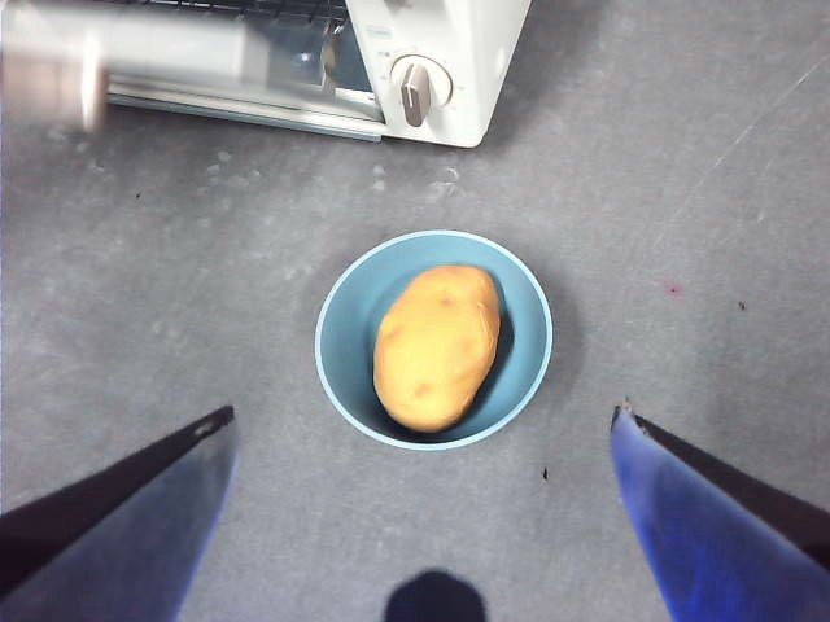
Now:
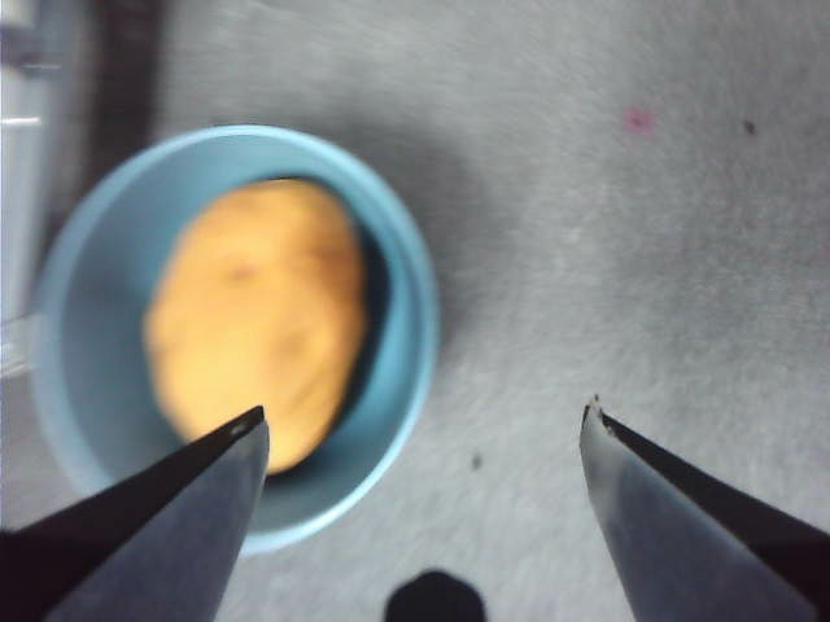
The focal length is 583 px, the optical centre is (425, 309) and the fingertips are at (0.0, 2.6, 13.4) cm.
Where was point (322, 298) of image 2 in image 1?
[485, 326]
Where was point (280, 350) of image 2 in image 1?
[460, 345]
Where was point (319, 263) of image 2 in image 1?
[485, 309]
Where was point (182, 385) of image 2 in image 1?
[397, 355]
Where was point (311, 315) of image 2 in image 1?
[478, 333]
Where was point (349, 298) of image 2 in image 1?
[494, 335]
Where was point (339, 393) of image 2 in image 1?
[473, 391]
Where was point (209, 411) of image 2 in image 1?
[410, 372]
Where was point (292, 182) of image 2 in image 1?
[474, 267]
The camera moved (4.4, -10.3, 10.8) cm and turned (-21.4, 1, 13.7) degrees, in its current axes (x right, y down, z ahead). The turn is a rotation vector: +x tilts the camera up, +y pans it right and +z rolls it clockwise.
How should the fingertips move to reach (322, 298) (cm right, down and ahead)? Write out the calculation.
Same point in image 1: (485, 326)
Lens distortion: small
Without the rotation = (485, 326) rotated by (21.4, -1, -13.7) degrees = (453, 87)
Parallax in y = 87 − 298 = -211 px
Pixels from centre = 87 − 309 = -222 px
Depth = (focal length × move down − pixels from centre × move ahead) ÷ parallax = (583 × (-10.3) − (-222) × 10.8) ÷ (-211) = (-6004.9 − (-2397.6)) ÷ (-211) = -3607.3 ÷ (-211) = 17.1 cm
Right of the camera = (x − centre x) × depth ÷ focal length = (322 − 425) × 17.1 ÷ 583 = -3.0 cm
Down from the camera = (y − centre y) × depth ÷ focal length = (298 − 309) × 17.1 ÷ 583 = -0.3 cm
Offset = (right, down, depth) − fingertips = (-3.0, -0.3, 17.1) − (0.0, 2.6, 13.4) = (-3.0, -2.9, 3.7) cm
If I closed now, would that point be between the fingertips? no
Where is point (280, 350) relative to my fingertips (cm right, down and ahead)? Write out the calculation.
Same point in image 1: (460, 345)
Lens distortion: small
Without the rotation = (460, 345) rotated by (21.4, -1, -13.7) degrees = (432, 115)
Parallax in y = 115 − 350 = -235 px
Pixels from centre = 115 − 309 = -194 px
Depth = (focal length × move down − pixels from centre × move ahead) ÷ parallax = (583 × (-10.3) − (-194) × 10.8) ÷ (-235) = (-6004.9 − (-2095.2)) ÷ (-235) = -3909.7 ÷ (-235) = 16.6 cm
Right of the camera = (x − centre x) × depth ÷ focal length = (280 − 425) × 16.6 ÷ 583 = -4.1 cm
Down from the camera = (y − centre y) × depth ÷ focal length = (350 − 309) × 16.6 ÷ 583 = 1.2 cm
Offset = (right, down, depth) − fingertips = (-4.1, 1.2, 16.6) − (0.0, 2.6, 13.4) = (-4.1, -1.4, 3.2) cm
If I closed now, would that point be between the fingertips? no
